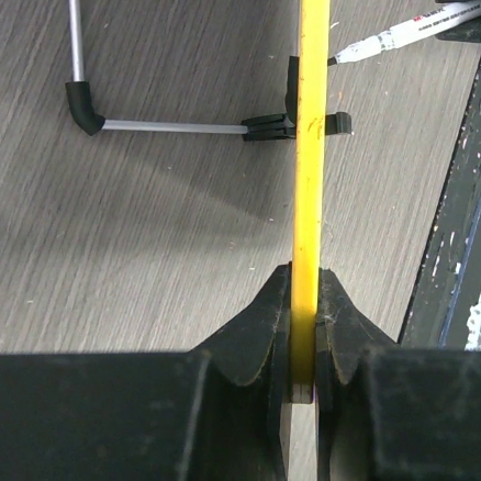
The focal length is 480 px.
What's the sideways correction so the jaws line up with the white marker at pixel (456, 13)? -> Right: 7.0 cm.
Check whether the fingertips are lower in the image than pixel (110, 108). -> Yes.
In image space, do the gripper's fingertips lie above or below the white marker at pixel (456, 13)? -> Below.
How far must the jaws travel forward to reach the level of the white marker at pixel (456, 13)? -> 13.0 cm.
